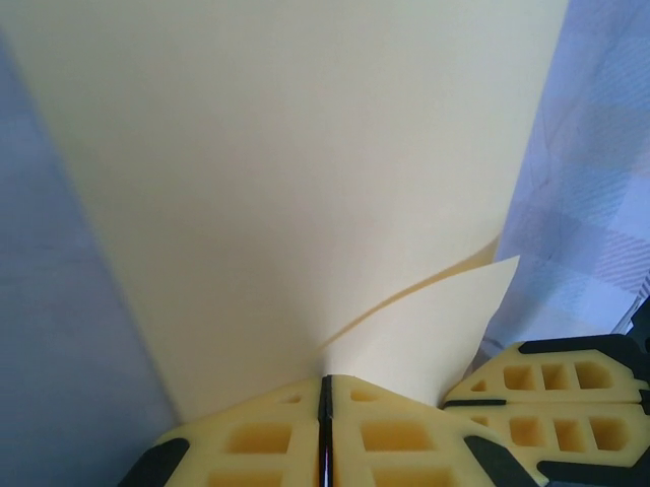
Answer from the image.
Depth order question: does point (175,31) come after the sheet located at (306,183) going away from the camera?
No.
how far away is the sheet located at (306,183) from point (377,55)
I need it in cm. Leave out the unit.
2.6
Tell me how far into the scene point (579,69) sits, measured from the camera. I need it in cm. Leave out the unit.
12.5
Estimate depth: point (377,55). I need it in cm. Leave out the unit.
6.9
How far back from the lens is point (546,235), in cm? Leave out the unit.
16.7
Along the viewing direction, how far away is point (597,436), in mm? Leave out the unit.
129
